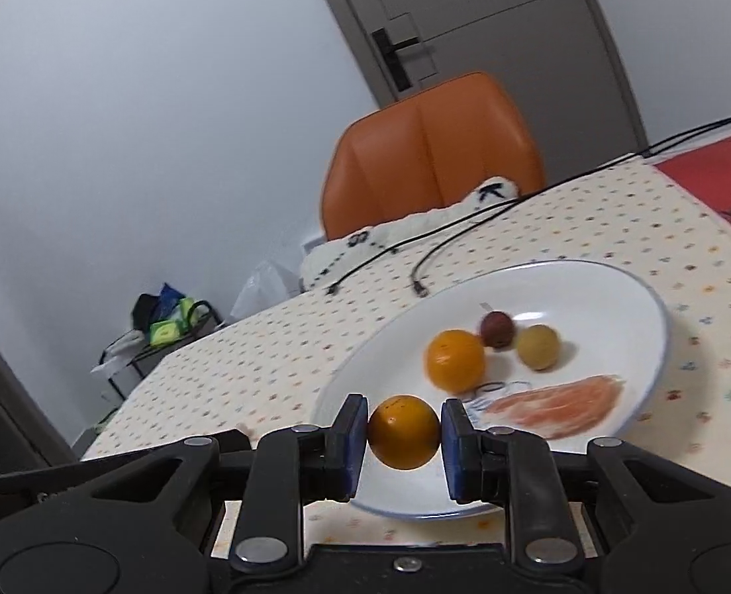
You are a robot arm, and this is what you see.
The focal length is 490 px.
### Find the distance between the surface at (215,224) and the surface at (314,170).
1.6 feet

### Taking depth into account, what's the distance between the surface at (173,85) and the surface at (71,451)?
6.8 feet

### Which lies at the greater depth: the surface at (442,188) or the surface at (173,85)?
The surface at (173,85)

